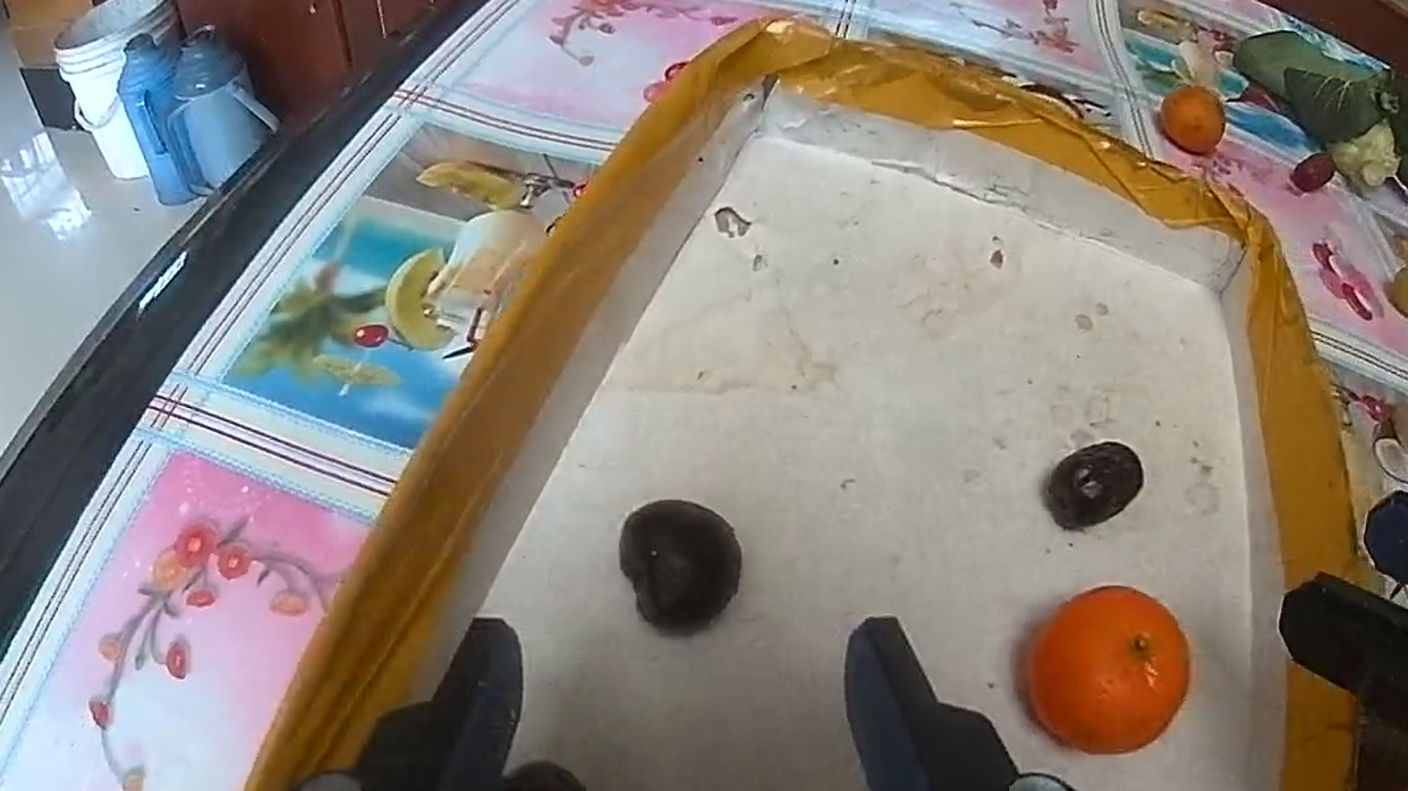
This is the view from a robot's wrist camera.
Q1. Which way, left or right, should the round dark fruit at (x=680, y=565) be dragged across the image to reach the orange at (x=1110, y=671)?
A1. right

Q2. Based on the photo, is the round dark fruit at (x=680, y=565) too wide to grip with fingers that open to 50 mm? (yes/no)
A2. no

